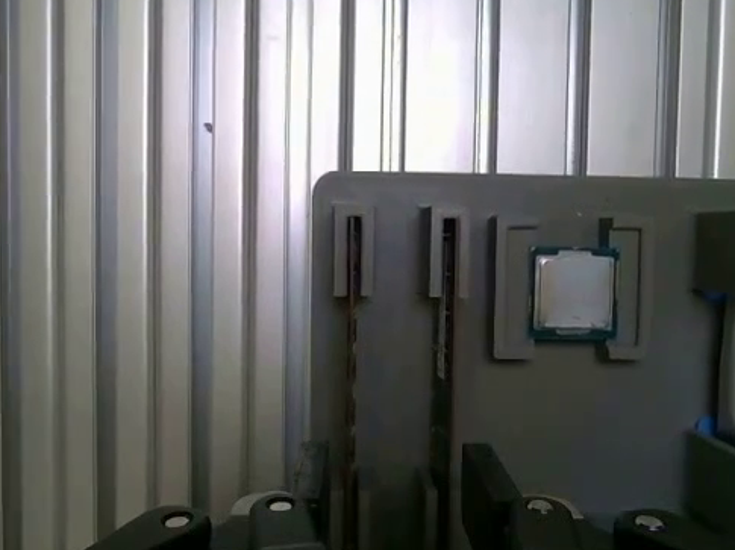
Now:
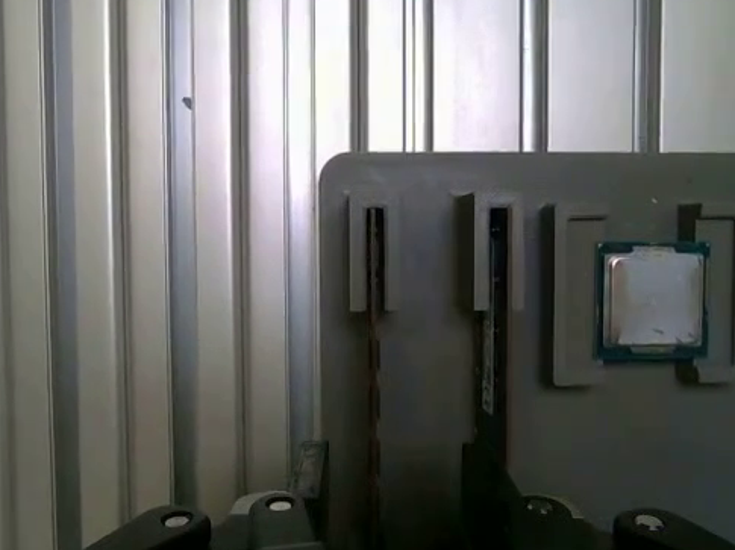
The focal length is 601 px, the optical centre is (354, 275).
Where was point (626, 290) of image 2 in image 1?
[552, 284]
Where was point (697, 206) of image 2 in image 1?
[610, 219]
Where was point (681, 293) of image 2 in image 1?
[595, 287]
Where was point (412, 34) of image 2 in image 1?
[389, 77]
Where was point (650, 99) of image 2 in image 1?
[580, 131]
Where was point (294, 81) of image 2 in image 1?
[294, 113]
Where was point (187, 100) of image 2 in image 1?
[208, 126]
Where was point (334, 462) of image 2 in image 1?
[320, 417]
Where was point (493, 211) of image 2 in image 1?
[445, 220]
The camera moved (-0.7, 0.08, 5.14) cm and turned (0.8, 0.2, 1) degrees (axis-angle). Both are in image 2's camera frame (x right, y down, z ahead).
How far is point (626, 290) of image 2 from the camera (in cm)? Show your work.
Match in image 1: (552, 284)
Lens distortion: small
With the camera's turn undone = (552, 284) rotated by (-0.8, -0.2, -1) degrees = (550, 289)
Parallax in x = 550 - 626 = -76 px
Pixels from centre = 550 - 354 = 196 px
Depth = (focal length * move right - pixels from centre * move ahead) / parallax = (601 * (-0.7) - 196 * 5.14) / (-76) = (-420.7 - 1007.44) / (-76) = -1428.14 / (-76) = 18.8 cm
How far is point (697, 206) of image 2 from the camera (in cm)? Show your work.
Match in image 1: (610, 219)
Lens distortion: small
With the camera's turn undone = (610, 219) rotated by (-0.8, -0.2, -1) degrees = (606, 223)
Parallax in x = 606 - 697 = -91 px
Pixels from centre = 606 - 354 = 252 px
Depth = (focal length * move right - pixels from centre * move ahead) / parallax = (601 * (-0.7) - 252 * 5.14) / (-91) = (-420.7 - 1295.28) / (-91) = -1715.98 / (-91) = 18.9 cm
